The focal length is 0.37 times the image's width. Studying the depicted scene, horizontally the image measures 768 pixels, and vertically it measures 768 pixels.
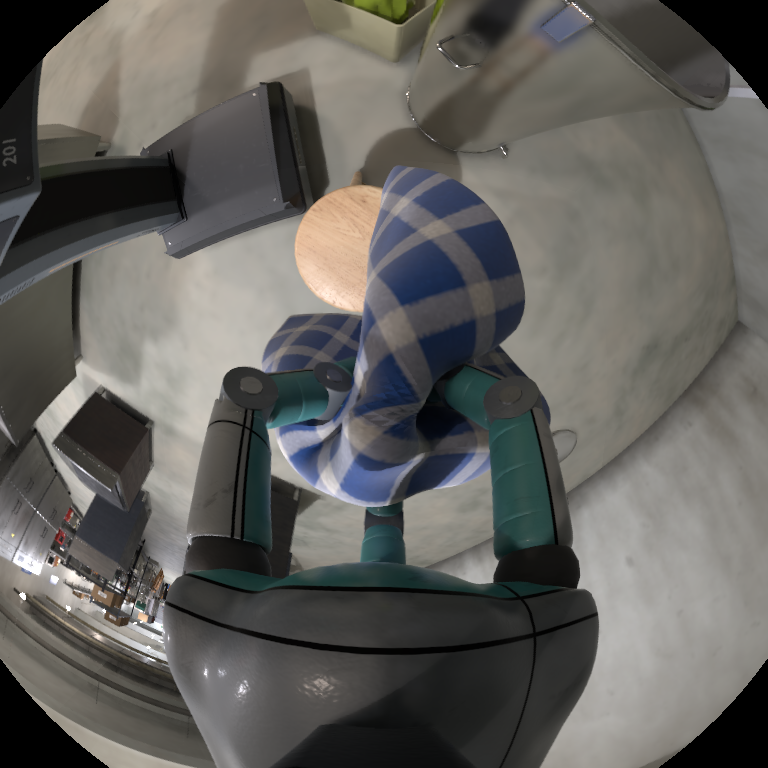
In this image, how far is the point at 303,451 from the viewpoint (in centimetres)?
11.9

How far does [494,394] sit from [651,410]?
249.3 centimetres

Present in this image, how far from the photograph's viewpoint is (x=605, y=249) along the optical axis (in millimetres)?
899

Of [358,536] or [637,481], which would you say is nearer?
[637,481]

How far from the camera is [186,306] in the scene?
1050 millimetres

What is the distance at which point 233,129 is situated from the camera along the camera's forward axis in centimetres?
48.4

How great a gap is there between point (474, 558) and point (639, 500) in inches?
68.85

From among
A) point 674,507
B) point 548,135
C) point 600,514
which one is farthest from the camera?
point 600,514

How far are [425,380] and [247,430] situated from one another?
0.05m

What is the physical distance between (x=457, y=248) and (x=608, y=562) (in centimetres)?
255.9

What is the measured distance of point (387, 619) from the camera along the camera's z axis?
2.0 centimetres

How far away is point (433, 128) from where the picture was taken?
0.61 m

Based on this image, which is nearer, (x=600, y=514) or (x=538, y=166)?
(x=538, y=166)

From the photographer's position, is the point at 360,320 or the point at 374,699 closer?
the point at 374,699

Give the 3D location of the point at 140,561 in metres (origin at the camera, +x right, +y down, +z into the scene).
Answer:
(-5.261, 3.835, 3.655)

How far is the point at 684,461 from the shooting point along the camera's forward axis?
1.21 meters

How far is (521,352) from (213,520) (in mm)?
1373

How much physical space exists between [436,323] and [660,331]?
197.2 centimetres

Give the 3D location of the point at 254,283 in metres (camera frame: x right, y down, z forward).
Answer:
(-0.523, -0.406, 1.019)

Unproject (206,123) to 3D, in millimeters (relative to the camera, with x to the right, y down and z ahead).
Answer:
(-510, -749, 452)

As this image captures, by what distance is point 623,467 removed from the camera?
1692 mm

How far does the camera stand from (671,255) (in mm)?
844

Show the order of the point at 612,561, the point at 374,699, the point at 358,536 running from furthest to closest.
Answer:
1. the point at 358,536
2. the point at 612,561
3. the point at 374,699
